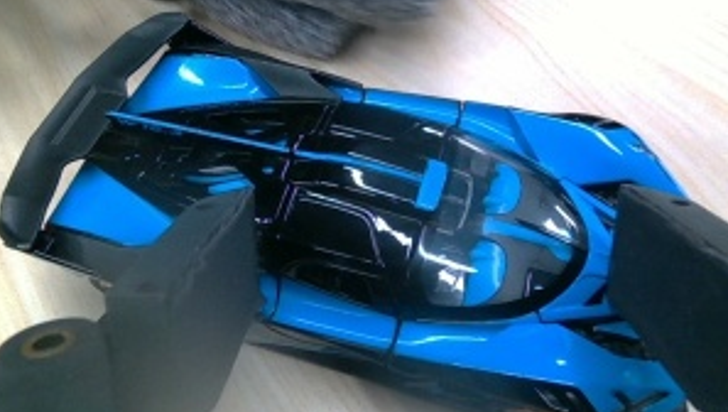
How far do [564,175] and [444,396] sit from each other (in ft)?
0.172

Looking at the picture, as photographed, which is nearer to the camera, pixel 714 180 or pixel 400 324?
pixel 400 324

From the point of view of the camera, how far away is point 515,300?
0.100m

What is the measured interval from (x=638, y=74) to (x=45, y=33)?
20.1cm

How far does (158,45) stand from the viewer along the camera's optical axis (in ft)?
0.428

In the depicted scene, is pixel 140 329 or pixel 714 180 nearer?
pixel 140 329

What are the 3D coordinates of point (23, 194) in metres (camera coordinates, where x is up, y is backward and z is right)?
(0.002, -0.112, -0.070)

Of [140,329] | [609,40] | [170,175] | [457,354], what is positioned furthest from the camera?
[609,40]

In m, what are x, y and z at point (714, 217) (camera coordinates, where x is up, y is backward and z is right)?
(-0.002, -0.075, 0.051)

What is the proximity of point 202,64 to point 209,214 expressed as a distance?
64 mm

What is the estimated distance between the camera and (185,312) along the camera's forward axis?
65 millimetres

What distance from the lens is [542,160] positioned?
0.115 meters

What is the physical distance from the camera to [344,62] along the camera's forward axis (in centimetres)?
16.9

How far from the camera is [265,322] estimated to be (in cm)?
10.5

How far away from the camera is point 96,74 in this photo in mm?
128

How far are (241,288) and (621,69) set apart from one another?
0.133 metres

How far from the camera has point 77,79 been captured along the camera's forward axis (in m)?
0.128

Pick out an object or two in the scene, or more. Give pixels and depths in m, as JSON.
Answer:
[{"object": "car", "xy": [359, 229], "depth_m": 0.101}]
